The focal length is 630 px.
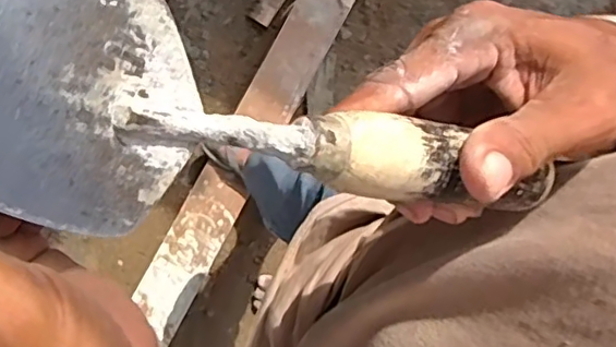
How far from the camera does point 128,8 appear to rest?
210 mm

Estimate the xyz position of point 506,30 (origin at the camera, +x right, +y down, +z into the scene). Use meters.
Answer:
(0.077, -0.059, 0.271)

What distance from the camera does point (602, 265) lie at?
0.850 feet

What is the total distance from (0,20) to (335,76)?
1.27m

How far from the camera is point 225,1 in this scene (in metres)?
1.42

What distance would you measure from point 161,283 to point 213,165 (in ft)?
0.86

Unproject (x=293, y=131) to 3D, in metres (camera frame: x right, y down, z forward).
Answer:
(-0.007, -0.015, 0.225)

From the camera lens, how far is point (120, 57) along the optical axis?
0.692ft

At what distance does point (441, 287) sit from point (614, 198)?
0.09m

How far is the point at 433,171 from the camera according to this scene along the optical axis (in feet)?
0.82

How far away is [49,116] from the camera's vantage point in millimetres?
195

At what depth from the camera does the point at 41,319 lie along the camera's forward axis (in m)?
0.16

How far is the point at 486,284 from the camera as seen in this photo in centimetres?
30.3

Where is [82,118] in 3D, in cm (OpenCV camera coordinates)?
(-7.8, -1.9, 20.3)

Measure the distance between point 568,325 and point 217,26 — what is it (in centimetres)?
123.9

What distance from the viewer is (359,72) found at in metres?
1.44

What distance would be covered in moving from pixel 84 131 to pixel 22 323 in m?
0.07
